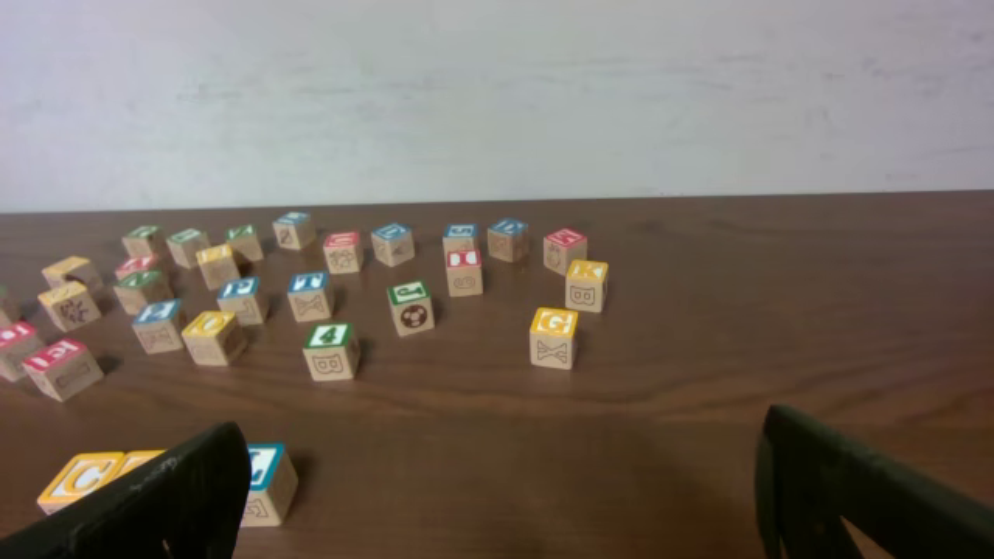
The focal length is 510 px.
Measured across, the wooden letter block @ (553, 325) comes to 31 mm.
